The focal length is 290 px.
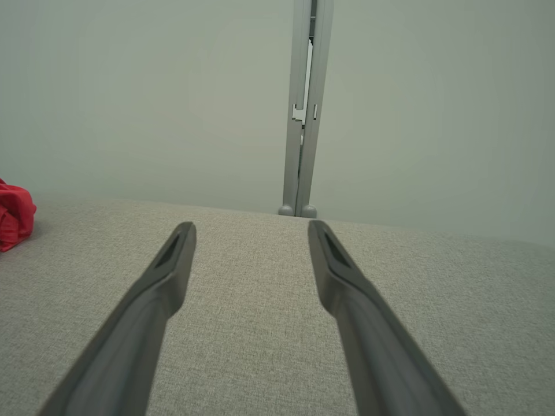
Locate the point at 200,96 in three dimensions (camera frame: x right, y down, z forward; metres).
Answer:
(-0.170, -0.249, 0.614)

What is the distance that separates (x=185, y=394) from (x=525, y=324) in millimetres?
304

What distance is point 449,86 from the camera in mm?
561

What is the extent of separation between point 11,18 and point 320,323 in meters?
0.868

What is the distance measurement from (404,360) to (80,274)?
0.311m

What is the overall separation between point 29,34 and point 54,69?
88 millimetres

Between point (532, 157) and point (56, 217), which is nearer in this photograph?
point (56, 217)

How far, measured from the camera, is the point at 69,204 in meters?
0.408

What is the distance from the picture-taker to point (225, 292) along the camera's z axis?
0.268 m

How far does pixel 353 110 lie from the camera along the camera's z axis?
61.7 centimetres

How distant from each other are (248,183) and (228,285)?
0.445 metres

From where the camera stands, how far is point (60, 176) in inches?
27.58

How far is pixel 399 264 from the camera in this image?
342 millimetres

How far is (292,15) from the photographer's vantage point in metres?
0.549

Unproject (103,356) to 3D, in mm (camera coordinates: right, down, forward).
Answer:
(-37, 32, 56)

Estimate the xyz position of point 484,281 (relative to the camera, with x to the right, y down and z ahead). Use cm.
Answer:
(22.4, 7.9, 33.2)

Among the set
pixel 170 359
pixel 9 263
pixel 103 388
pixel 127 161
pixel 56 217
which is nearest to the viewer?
pixel 103 388

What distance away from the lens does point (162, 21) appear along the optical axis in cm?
55.1

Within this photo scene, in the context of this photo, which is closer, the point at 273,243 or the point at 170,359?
the point at 170,359

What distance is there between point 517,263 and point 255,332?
343mm

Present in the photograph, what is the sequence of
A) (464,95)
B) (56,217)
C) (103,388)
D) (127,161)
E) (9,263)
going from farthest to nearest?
(127,161), (464,95), (56,217), (9,263), (103,388)

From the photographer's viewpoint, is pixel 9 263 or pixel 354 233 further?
pixel 354 233

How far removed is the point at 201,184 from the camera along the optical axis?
702 millimetres
